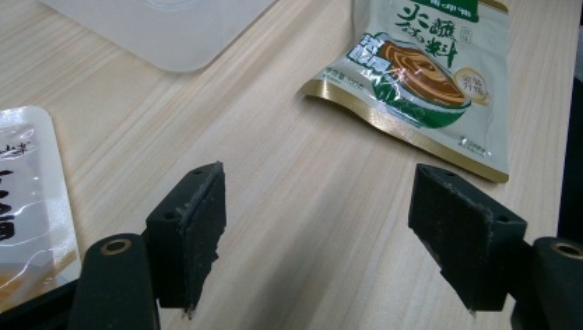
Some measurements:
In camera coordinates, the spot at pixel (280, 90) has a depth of 18.2 cm.
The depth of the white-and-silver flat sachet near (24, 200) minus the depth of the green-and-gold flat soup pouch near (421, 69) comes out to -4.6 cm.
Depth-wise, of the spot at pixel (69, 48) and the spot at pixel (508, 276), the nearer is the spot at pixel (508, 276).
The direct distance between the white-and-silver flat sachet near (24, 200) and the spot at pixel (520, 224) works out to 17.6 cm.
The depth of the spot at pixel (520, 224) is 6.7 cm.
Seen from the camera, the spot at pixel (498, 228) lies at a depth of 6.8 cm.
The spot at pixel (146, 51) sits 17.8 cm from the camera.
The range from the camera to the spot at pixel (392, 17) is 20.7 cm.
